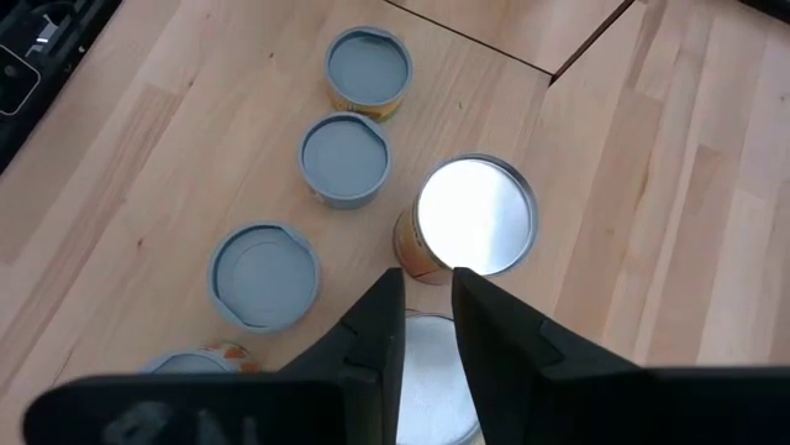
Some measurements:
What move in the plane at right angles to the fingers makes the tool tip face the shiny lid seen at column 437, row 414 head-on? A rough figure will do. Spell it out.
Answer:
Eight millimetres right / ninety-nine millimetres down
distance camera the shiny lid seen at column 437, row 414
A rough figure will do. Spell it out.
Answer:
One hundred ninety-two millimetres
Before approaching the can seen at column 368, row 67, how far must I move horizontally and vertically to be lined up? A rough figure will do. Spell it out.
Answer:
Thirty-four millimetres left / fifty-eight millimetres up
Along the approach vector, what's the offset from the TCP to the can seen at column 368, row 67? A rough figure will do. Spell it out.
Answer:
Two hundred twenty-four millimetres
